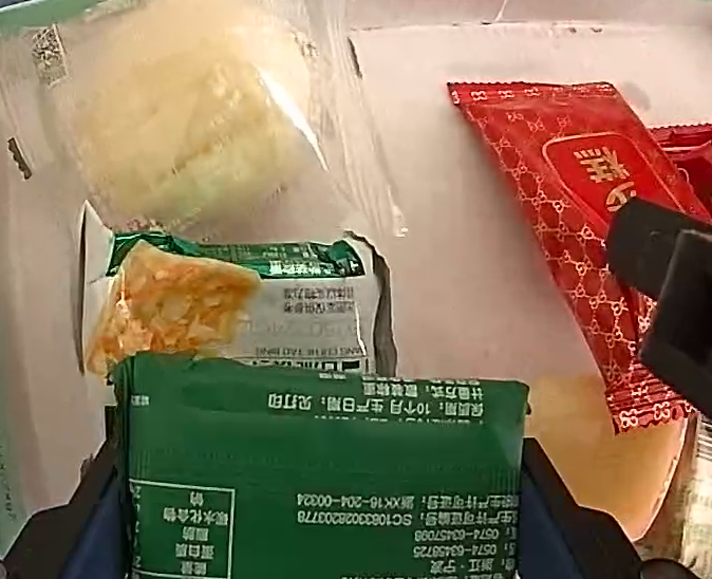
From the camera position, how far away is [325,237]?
14.2cm

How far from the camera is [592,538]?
3.24 inches

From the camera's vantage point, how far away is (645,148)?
0.578ft

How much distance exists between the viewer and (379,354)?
0.440ft

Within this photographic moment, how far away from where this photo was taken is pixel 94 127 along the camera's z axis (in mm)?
124

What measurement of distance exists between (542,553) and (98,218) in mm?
103

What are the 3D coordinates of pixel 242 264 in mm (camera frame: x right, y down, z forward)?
(-22, -5, 127)

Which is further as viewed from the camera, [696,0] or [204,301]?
[696,0]

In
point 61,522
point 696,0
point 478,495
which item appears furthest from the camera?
point 696,0

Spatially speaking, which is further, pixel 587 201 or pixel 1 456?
pixel 587 201

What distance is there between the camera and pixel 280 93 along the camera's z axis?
134 millimetres

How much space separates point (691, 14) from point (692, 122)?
0.05 metres

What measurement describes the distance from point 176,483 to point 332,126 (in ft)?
0.29

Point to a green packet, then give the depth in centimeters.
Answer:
[319,488], 9.8 centimeters

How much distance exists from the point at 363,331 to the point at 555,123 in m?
0.10

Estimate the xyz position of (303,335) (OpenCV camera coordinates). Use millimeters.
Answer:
(-10, 9, 129)

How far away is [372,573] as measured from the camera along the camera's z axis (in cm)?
9.7

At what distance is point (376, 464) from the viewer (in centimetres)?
10.1
